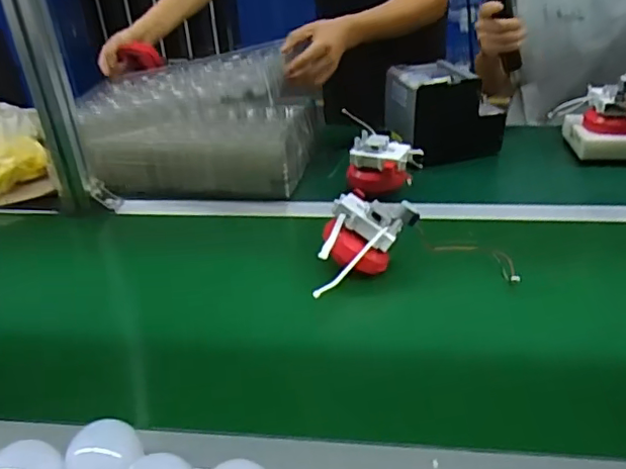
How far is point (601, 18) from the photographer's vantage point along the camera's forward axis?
3.442 ft

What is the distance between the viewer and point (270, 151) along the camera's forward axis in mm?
875

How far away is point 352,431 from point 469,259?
0.35 meters

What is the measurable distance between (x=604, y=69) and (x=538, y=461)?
33.50 inches

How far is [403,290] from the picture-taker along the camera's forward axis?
0.95m

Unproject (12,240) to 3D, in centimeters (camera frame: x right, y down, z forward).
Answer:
(-48.4, 0.9, 90.8)

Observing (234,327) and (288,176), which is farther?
(234,327)

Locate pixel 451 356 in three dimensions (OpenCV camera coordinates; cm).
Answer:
(23.2, 20.5, 96.0)

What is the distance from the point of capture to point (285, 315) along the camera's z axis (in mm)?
984

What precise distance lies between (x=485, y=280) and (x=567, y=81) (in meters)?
0.47

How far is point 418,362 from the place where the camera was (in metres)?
0.96

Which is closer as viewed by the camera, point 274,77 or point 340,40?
point 274,77

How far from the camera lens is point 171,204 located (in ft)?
3.02

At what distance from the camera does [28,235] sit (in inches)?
36.07

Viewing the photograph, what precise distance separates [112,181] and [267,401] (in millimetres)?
455

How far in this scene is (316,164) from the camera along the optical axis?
0.98 metres

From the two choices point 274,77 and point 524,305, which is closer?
point 274,77

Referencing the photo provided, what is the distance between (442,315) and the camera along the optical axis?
0.95 metres

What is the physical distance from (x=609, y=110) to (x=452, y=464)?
2.243 ft

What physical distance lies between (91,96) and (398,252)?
0.62 meters

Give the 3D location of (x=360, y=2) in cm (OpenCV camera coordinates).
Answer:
(9.5, -46.5, 114.2)
